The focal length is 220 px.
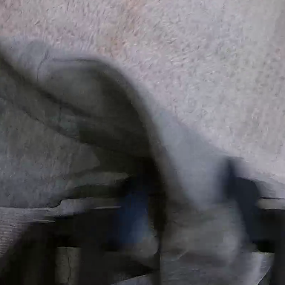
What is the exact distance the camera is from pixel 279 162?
160mm

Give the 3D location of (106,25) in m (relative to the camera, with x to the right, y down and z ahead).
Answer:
(-0.022, -0.062, 0.107)

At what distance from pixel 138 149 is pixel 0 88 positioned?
8.5 centimetres

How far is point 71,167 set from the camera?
0.392 feet

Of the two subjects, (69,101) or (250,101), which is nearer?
(69,101)

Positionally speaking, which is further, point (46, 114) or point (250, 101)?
point (250, 101)

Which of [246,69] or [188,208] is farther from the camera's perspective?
[246,69]

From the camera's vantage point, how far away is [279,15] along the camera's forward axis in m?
0.125

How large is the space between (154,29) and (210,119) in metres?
0.066

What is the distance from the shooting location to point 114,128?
0.361ft

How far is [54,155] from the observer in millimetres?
117

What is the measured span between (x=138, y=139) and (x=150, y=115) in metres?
0.020

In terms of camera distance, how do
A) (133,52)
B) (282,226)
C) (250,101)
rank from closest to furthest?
(282,226) < (133,52) < (250,101)

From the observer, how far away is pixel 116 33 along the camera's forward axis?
0.360ft

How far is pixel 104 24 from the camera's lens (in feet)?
0.351

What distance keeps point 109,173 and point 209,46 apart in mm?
97

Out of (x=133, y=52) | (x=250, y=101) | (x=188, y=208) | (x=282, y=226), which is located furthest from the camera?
(x=250, y=101)

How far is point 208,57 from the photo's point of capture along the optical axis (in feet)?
0.406

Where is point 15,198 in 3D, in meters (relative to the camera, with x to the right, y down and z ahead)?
(-0.080, 0.037, 0.119)

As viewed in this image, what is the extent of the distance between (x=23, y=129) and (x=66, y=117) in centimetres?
2.9

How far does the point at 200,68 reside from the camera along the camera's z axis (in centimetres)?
12.4

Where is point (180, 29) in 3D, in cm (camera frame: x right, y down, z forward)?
(2.0, -6.6, 11.5)

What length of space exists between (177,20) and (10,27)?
0.099 m
